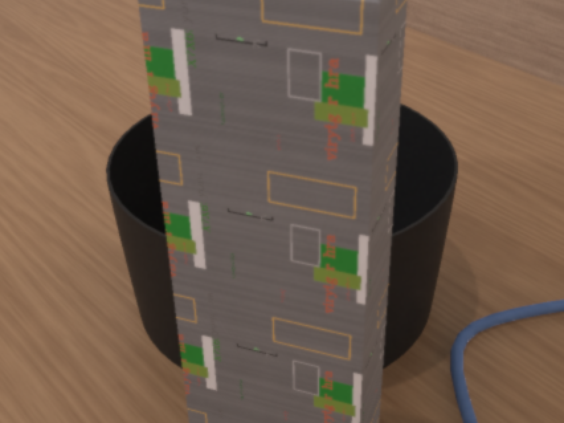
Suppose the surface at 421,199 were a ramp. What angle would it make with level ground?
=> Approx. 86 degrees.
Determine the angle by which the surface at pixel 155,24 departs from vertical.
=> Approx. 0 degrees.
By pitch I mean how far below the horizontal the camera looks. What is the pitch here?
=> Approx. 33 degrees.
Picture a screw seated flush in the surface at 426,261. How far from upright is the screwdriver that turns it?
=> Approx. 86 degrees.
